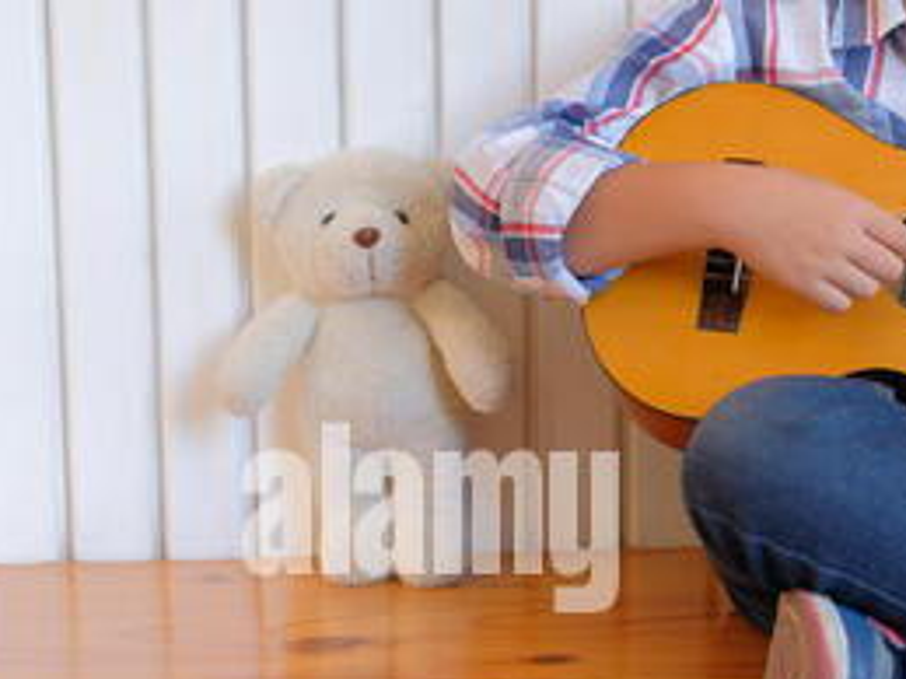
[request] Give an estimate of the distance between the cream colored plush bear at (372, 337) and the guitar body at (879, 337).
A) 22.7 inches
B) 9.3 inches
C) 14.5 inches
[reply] C
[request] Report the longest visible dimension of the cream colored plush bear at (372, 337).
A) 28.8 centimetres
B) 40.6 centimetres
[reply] A
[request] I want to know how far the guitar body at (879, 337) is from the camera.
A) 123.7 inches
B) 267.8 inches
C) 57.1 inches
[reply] C
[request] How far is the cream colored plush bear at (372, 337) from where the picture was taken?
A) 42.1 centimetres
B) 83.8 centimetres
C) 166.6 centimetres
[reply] C
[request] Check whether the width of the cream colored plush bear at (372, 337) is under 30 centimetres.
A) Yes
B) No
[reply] A
